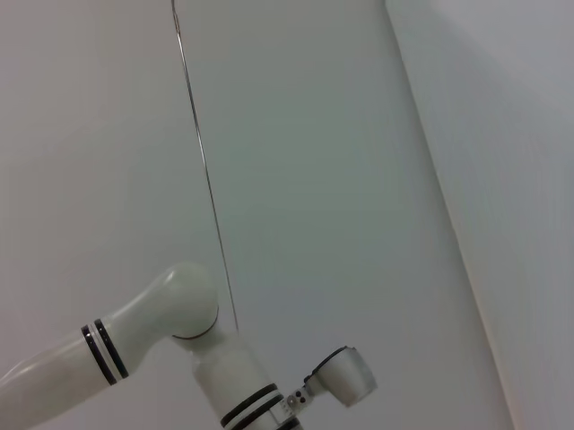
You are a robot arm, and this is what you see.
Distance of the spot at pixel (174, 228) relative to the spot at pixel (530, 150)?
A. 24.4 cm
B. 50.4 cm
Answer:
B. 50.4 cm
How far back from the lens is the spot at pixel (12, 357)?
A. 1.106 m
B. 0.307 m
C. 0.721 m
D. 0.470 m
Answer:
C. 0.721 m
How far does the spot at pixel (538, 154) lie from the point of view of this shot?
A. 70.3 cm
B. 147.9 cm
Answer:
A. 70.3 cm
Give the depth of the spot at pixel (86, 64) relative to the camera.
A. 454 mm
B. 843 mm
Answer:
B. 843 mm
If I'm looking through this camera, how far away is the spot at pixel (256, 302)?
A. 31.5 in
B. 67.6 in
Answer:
A. 31.5 in
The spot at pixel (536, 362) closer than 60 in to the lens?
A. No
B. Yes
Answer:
B. Yes
